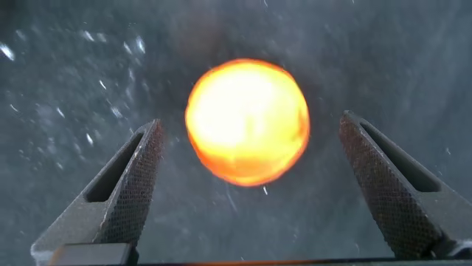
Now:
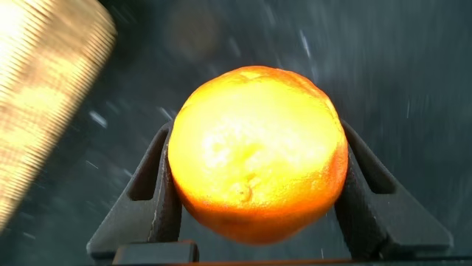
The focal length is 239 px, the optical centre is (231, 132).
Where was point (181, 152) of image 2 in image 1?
moved
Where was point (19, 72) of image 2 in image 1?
out of view
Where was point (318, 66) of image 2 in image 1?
out of view
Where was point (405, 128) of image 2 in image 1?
[352, 12]
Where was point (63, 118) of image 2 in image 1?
out of view
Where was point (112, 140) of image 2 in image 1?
[27, 71]
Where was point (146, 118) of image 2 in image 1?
[61, 37]
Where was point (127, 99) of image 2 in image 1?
[32, 17]
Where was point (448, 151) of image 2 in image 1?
[396, 33]
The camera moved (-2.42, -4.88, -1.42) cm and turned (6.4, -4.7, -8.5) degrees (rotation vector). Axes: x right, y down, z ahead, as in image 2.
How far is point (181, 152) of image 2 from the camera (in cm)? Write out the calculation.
In image 1: it moved, so can't triangulate
Depth by eye ≈ 8.5 cm
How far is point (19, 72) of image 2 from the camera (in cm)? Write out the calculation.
In image 1: out of view, so can't triangulate
Depth by eye ≈ 13.1 cm
